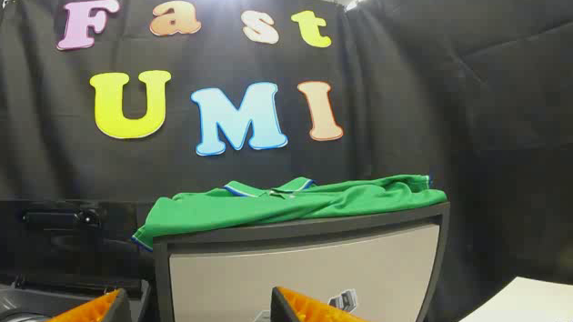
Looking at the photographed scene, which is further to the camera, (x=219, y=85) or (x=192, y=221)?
(x=219, y=85)

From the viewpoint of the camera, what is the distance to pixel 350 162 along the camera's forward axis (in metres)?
1.215

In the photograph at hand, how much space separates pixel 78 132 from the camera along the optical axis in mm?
886

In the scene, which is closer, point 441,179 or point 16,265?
point 16,265

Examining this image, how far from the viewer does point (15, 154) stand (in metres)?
0.721

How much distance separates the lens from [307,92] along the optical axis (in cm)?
121.5

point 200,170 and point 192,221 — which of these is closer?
point 192,221

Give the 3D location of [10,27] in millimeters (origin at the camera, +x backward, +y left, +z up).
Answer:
(-735, 1114, 706)

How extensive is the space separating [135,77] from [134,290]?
92.5cm

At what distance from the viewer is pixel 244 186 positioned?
0.575 metres

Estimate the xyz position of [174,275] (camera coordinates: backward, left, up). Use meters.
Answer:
(-0.268, 0.109, -0.135)

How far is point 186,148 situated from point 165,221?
0.834 meters

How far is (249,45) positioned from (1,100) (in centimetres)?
106.2

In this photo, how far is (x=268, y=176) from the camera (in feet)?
3.694

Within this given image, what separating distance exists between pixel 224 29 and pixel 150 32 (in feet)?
1.064

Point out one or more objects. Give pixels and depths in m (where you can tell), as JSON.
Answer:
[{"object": "beige cabinet", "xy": [221, 316], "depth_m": 0.282}, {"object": "grey washing machine", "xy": [15, 316]}, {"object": "green garment", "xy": [292, 203], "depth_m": 0.344}]

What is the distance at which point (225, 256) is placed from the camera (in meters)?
0.281

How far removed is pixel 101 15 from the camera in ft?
3.202
